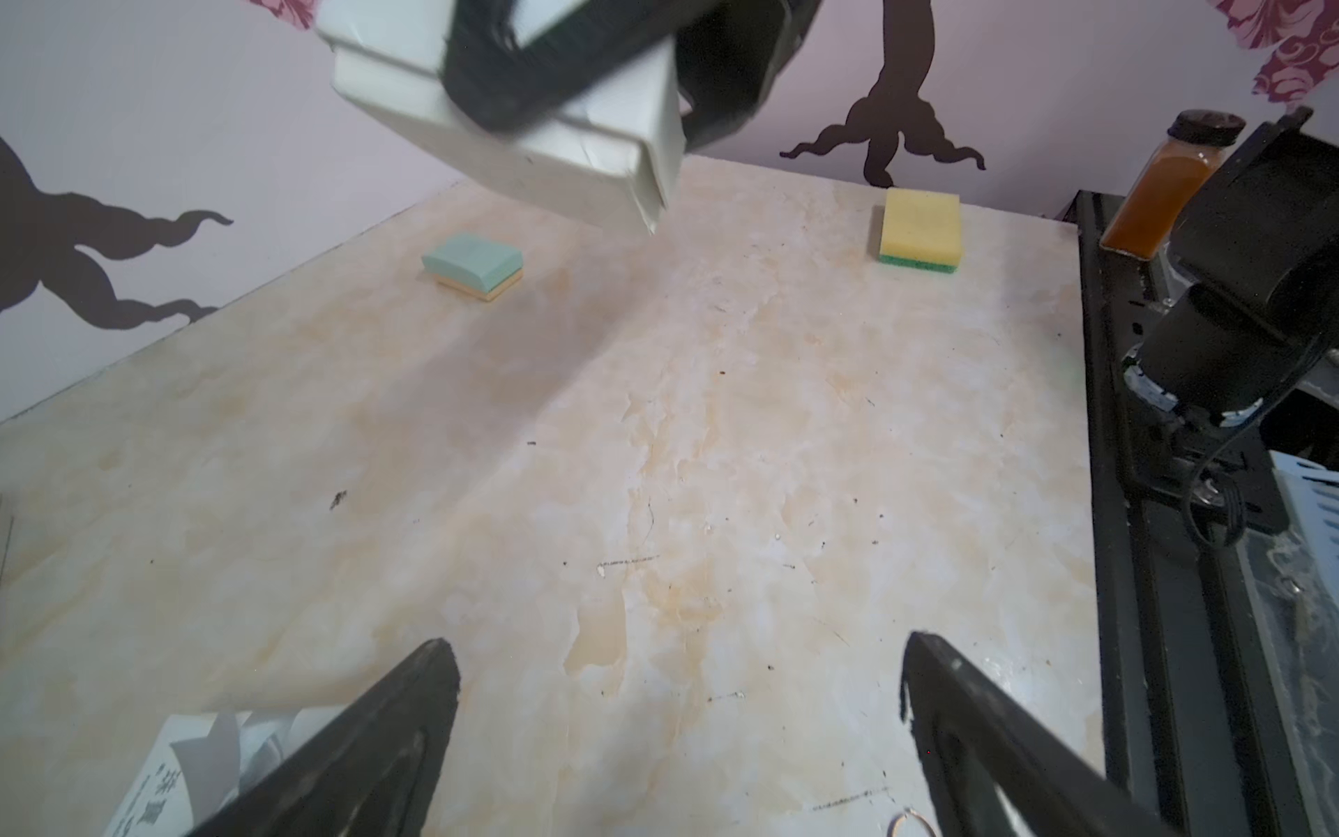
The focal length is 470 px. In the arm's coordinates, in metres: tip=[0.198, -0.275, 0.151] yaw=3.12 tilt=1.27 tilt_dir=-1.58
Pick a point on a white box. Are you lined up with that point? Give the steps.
White box: at (507, 160)
Where the gripper would land if it went straight down: (696, 794)
Error right in the picture ≈ -0.036 m
Error up in the picture ≈ 0.082 m
Picture right, in the arm's axes = (cos(yaw), sin(yaw)) = (cos(3.12), sin(3.12)) = (-1.000, 0.022)
Picture up, in the arm's axes = (-sin(yaw), cos(yaw)) = (-0.022, -1.000)
Move = error right · picture right + error up · picture up = -0.036 · (-1.000, 0.022) + 0.082 · (-0.022, -1.000) = (0.034, -0.083) m
Target = tip + move = (0.198, -0.275) + (0.034, -0.083) = (0.232, -0.358) m
Distance to move = √(0.034² + (-0.083)²) = 0.090 m
Lined up (within 0.02 m)? 0.090 ≥ 0.02, so no
